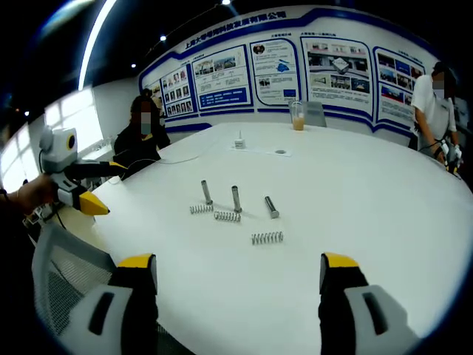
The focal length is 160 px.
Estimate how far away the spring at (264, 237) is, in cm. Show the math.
True span ≈ 5.3 cm
Edge pixels: (251, 239), (283, 236)
Span in the image = √((283 − 251)² + (239 − 236)²) = 32 px
Distance = focal length × true span / span in the image = 160 × 5.3 / 32 = 26.5 cm
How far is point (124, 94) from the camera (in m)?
3.09
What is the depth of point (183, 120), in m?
3.15
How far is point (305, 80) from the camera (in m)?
1.61
